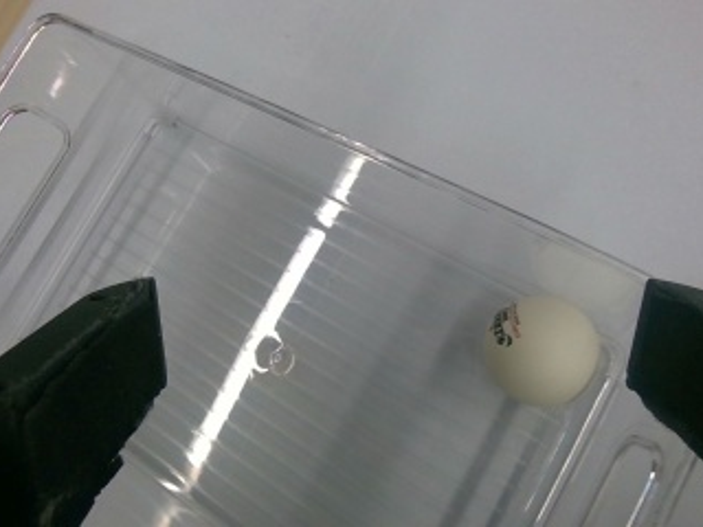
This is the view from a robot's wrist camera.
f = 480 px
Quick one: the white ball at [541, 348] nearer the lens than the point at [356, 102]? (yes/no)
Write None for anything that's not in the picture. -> yes
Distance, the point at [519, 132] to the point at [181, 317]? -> 0.183 metres
